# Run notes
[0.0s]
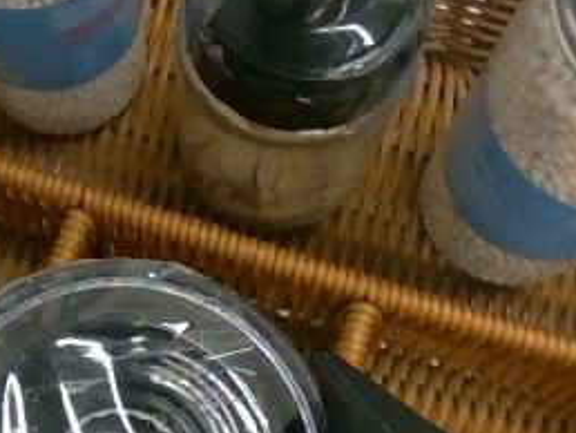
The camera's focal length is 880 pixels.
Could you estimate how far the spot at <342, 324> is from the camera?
24.4 cm
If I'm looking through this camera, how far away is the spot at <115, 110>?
30.2 cm
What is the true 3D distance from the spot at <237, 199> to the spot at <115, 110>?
6.0 cm
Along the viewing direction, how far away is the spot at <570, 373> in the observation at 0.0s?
25.0 cm
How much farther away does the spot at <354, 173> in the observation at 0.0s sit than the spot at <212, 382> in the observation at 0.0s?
15.0 cm
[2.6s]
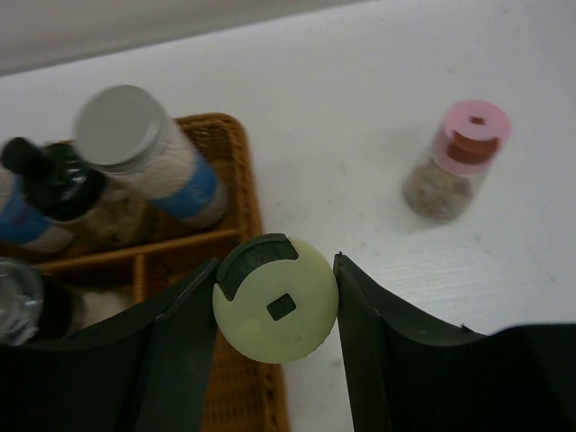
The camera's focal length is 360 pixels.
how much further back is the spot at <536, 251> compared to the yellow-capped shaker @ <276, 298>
19.2 cm
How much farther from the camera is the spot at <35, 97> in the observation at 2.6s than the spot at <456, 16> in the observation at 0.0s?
14.9 cm
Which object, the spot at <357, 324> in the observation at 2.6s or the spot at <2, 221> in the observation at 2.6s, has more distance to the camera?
the spot at <2, 221> in the observation at 2.6s
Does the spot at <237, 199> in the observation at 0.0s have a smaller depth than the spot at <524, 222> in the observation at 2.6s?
yep
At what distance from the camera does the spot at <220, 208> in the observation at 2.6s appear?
33.4 cm
